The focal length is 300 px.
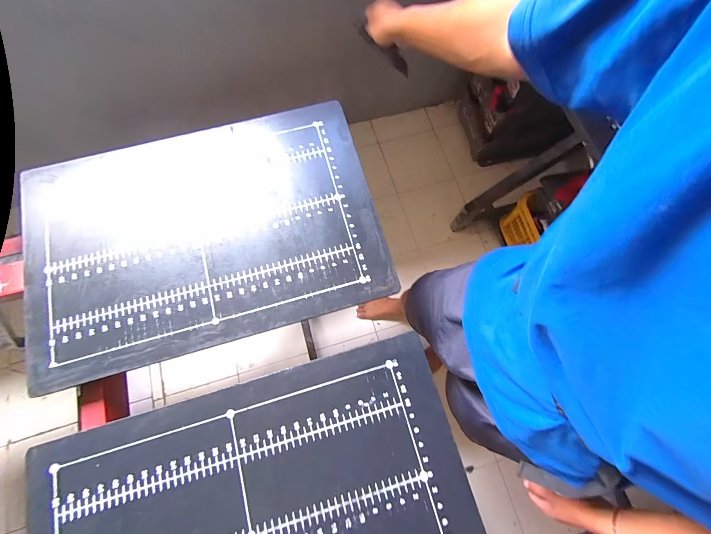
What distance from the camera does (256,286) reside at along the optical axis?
0.50 m

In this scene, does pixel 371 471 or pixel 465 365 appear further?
pixel 465 365

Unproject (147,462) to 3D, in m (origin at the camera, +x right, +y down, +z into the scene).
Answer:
(-0.300, 0.282, 0.432)

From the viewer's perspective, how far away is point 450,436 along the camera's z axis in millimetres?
446

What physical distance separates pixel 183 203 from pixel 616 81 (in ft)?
1.99

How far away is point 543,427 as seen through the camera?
38.5 cm

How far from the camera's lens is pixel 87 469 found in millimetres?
427

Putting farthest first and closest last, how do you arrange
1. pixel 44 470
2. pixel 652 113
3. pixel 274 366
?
pixel 274 366, pixel 44 470, pixel 652 113

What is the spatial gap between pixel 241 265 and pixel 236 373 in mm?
972

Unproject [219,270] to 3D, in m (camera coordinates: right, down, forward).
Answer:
(-0.232, 0.006, 0.510)

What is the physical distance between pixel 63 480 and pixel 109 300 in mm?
257

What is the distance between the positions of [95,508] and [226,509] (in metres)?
0.18

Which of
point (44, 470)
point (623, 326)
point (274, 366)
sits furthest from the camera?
point (274, 366)

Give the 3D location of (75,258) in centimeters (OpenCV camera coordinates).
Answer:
(-47.8, -1.4, 51.2)

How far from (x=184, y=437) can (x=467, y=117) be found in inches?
67.04

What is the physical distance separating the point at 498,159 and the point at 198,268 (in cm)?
164.0

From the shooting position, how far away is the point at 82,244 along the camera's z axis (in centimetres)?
52.0

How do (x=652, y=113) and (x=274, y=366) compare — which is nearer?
(x=652, y=113)

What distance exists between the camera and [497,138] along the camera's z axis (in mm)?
1432

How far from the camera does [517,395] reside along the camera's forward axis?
416mm

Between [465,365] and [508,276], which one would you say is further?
[465,365]

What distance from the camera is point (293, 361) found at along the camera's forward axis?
4.319 ft

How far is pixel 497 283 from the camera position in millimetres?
447
